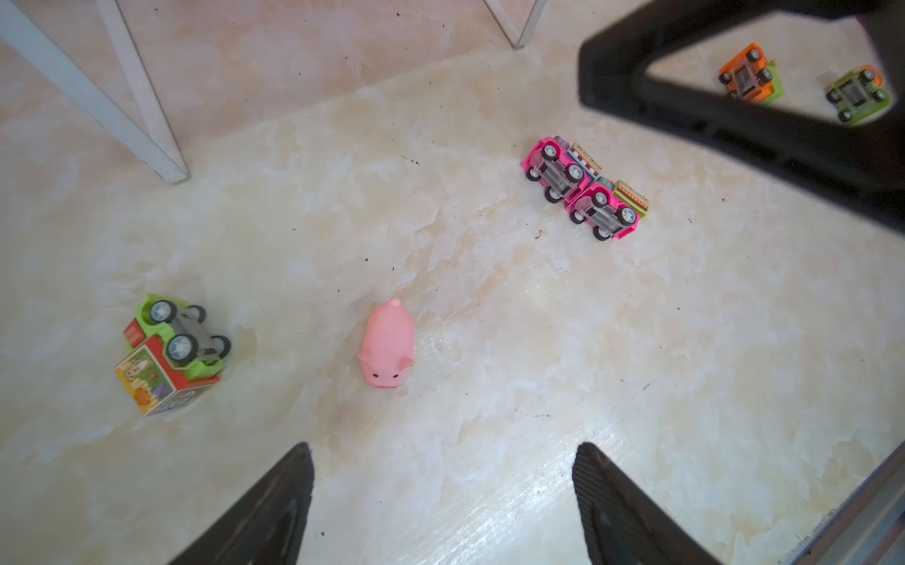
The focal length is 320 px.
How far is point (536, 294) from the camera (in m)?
0.23
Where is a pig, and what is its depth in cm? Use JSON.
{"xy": [388, 346], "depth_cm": 18.0}
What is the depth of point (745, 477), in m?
0.23
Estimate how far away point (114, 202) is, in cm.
19.6
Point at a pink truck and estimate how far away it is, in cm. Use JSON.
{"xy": [604, 203], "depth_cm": 22.5}
